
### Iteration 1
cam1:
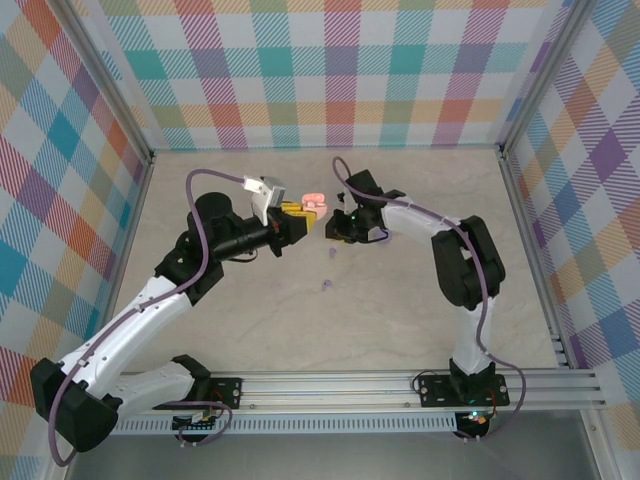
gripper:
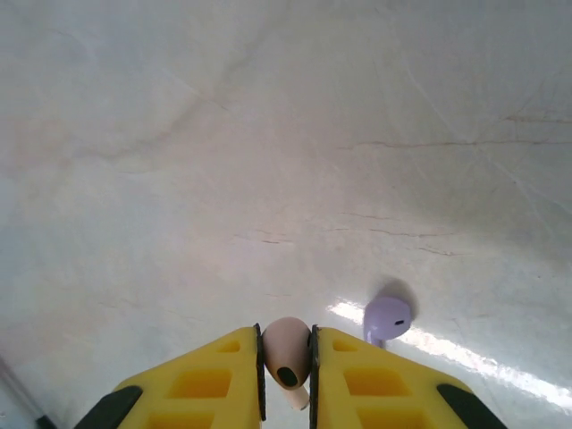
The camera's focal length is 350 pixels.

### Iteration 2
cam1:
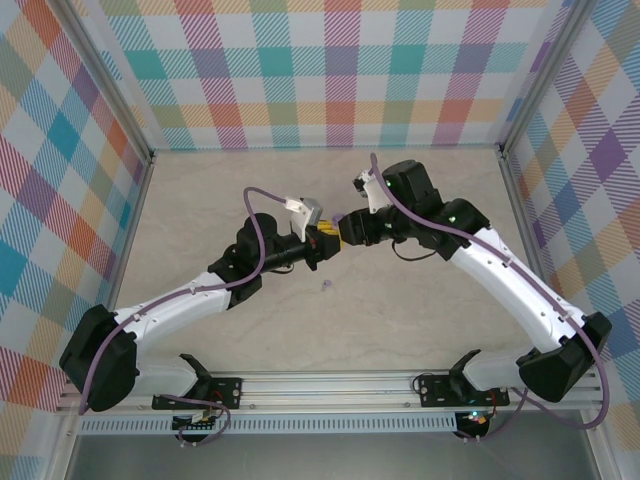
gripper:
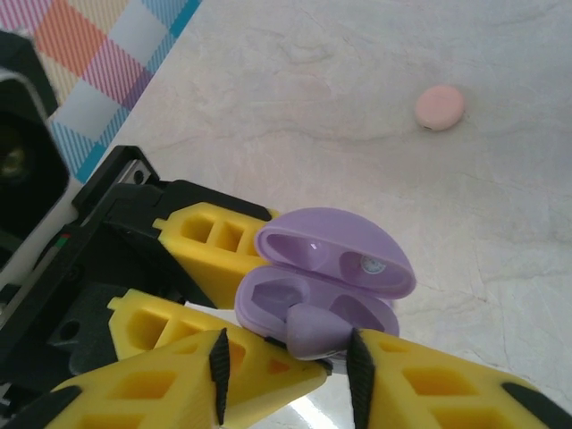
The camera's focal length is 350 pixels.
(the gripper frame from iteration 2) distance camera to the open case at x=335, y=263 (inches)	4.1
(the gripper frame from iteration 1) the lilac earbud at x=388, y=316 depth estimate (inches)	5.0
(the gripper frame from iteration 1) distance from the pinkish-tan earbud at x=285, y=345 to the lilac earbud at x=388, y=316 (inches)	2.3
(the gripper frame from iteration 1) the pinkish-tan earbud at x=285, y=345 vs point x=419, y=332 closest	pinkish-tan earbud at x=285, y=345
